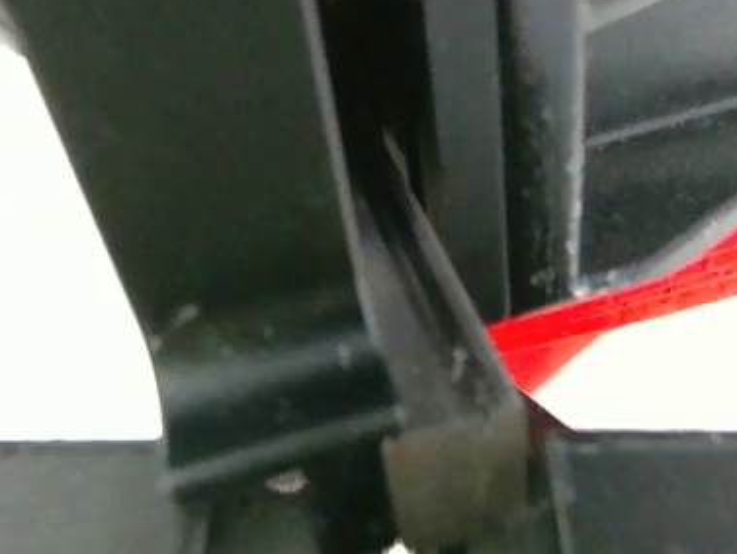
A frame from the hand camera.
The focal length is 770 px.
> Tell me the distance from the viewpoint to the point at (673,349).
14.8 centimetres
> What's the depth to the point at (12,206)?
25.4 centimetres
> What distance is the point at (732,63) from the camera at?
6.5 centimetres
